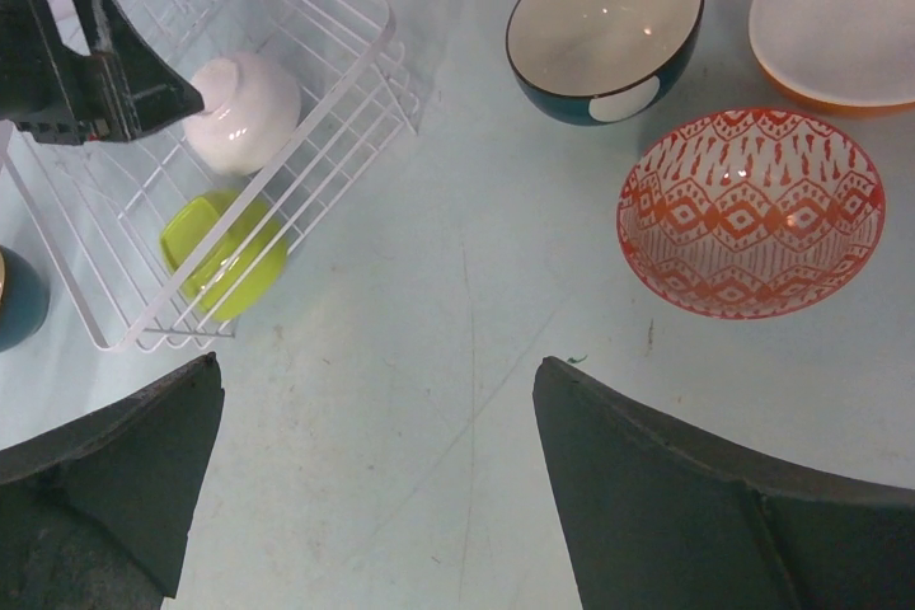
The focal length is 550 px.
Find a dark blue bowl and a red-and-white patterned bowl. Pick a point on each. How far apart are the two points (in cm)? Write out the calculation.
Dark blue bowl: at (600, 54), depth: about 38.0 cm
Red-and-white patterned bowl: at (752, 209), depth: about 31.3 cm
Gap across the image: about 13.5 cm
Depth gap = 38.0 - 31.3 = 6.7 cm
Distance = sqrt(gap across the image^2 + depth gap^2) = sqrt(13.5^2 + 6.7^2) = 15.1 cm
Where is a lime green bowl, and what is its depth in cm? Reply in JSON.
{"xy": [200, 215], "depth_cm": 43.2}
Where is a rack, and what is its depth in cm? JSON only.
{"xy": [106, 191], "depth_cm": 61.1}
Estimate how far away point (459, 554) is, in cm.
35.3
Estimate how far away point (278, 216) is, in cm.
48.7
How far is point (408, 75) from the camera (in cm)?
46.6
